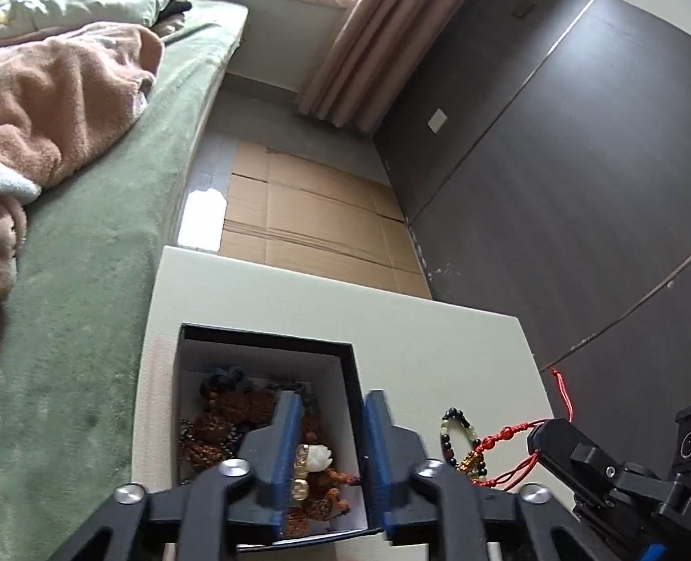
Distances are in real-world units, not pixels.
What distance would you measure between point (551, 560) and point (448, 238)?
1142 mm

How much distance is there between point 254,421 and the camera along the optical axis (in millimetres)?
185

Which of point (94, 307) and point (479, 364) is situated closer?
point (94, 307)

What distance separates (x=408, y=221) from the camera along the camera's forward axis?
1.349 metres

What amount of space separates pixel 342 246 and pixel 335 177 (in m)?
0.382

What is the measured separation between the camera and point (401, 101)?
154.2cm

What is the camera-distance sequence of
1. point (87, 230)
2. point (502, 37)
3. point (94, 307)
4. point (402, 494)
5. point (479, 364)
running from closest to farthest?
point (402, 494) < point (94, 307) < point (87, 230) < point (479, 364) < point (502, 37)

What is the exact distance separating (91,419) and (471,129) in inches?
49.95

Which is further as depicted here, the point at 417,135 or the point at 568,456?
the point at 417,135

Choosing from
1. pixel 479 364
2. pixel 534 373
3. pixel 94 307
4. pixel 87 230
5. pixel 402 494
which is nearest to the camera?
pixel 402 494

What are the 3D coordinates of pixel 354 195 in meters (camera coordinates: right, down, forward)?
(0.034, -0.321, 1.306)

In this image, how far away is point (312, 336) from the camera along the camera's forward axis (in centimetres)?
27.6

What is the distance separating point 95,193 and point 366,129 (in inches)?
61.30

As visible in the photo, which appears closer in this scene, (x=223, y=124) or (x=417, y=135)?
(x=223, y=124)

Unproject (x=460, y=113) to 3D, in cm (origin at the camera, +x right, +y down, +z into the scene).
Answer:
(42.7, -62.7, 115.3)

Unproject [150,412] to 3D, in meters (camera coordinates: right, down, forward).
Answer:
(-0.119, 0.078, 0.179)

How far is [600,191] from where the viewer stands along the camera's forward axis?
649 millimetres

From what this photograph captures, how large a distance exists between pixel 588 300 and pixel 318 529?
74.2 cm

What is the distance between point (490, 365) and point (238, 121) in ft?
4.395

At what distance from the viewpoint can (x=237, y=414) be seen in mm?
178

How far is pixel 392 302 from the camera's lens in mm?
347

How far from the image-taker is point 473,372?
0.341 meters

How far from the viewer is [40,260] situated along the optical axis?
0.624 feet
